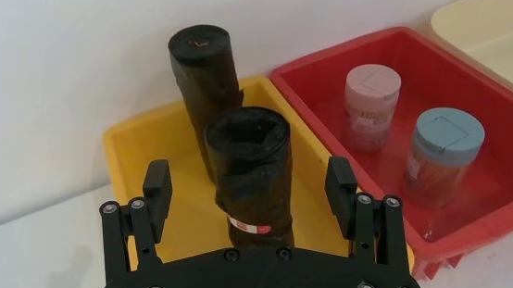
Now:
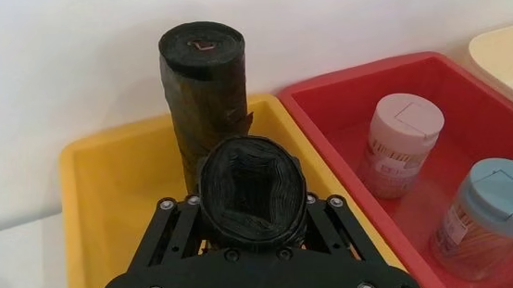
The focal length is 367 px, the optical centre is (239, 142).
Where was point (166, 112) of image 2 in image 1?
[179, 96]
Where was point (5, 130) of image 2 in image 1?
[61, 121]
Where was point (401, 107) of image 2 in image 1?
[366, 76]
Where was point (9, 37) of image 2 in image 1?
[61, 51]
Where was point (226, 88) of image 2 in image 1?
[219, 72]
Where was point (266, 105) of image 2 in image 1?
[259, 85]
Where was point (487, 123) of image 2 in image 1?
[447, 83]
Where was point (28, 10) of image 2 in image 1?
[73, 30]
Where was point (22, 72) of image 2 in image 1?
[71, 76]
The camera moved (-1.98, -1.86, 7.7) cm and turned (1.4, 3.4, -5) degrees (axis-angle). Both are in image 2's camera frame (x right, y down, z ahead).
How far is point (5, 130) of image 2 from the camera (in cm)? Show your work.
Match in image 1: (61, 121)
Lens distortion: small
With the camera's turn undone = (61, 121) rotated by (-1.4, -3.4, 5) degrees = (36, 113)
Parallax in x = 36 − 5 = 31 px
Pixels from centre = 36 − 239 = -203 px
Depth = (focal length × move right − pixels from centre × move ahead) / parallax = (367 × (-1.98) − (-203) × 7.7) / 31 = (-726.66 − (-1563.1)) / 31 = 836.44 / 31 = 27.0 cm
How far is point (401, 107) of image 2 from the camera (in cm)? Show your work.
Match in image 1: (366, 76)
Lens distortion: small
With the camera's turn undone = (366, 76) rotated by (-1.4, -3.4, 5) degrees = (346, 96)
Parallax in x = 346 − 401 = -55 px
Pixels from centre = 346 − 239 = 107 px
Depth = (focal length × move right − pixels from centre × move ahead) / parallax = (367 × (-1.98) − 107 × 7.7) / (-55) = (-726.66 − 823.9) / (-55) = -1550.56 / (-55) = 28.2 cm
